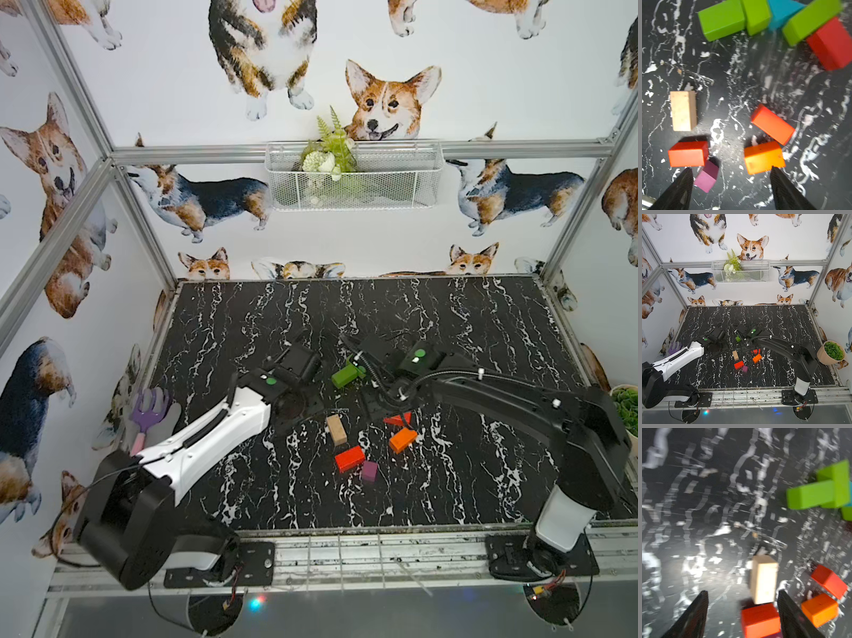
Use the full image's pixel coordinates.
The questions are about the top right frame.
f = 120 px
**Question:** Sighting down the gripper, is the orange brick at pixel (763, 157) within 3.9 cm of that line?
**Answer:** no

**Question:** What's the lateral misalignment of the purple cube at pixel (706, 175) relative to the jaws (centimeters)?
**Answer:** 4.5 cm left, approximately.

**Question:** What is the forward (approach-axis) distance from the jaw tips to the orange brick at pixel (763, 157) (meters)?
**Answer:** It's 0.068 m.

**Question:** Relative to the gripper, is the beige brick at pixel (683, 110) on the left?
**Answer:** yes

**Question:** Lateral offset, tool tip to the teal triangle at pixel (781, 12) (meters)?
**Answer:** About 0.063 m right.

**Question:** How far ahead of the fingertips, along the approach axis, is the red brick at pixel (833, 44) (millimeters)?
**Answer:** Roughly 112 mm.

